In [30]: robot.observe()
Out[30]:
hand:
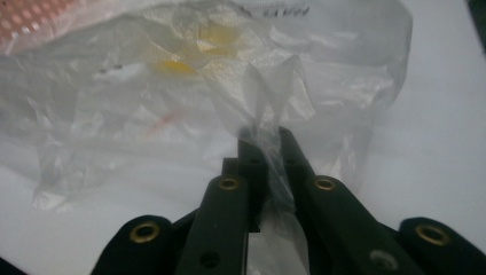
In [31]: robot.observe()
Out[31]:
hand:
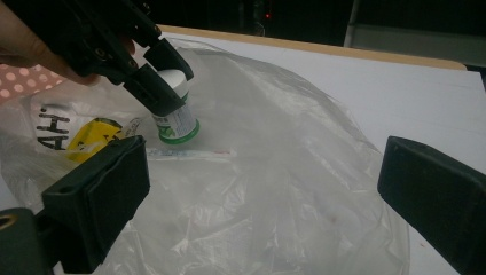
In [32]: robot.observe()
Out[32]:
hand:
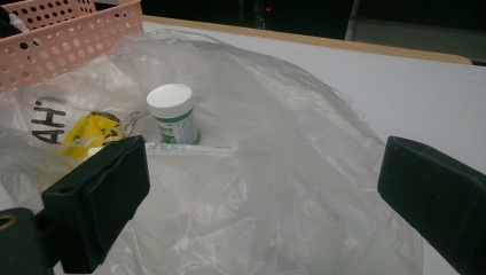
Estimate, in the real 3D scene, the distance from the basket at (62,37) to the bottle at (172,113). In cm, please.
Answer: 24.2 cm
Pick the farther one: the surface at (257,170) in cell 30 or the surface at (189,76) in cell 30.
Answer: The surface at (189,76) in cell 30
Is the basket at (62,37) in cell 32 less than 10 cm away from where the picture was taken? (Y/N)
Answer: N
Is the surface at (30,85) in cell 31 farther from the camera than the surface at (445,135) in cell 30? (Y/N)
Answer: Y
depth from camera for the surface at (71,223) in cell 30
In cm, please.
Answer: 15.2 cm
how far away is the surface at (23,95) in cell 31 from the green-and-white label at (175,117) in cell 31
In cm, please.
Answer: 23.9 cm
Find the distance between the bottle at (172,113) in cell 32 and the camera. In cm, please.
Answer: 21.1 cm
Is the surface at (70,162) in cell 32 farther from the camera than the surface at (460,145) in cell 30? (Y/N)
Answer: Y
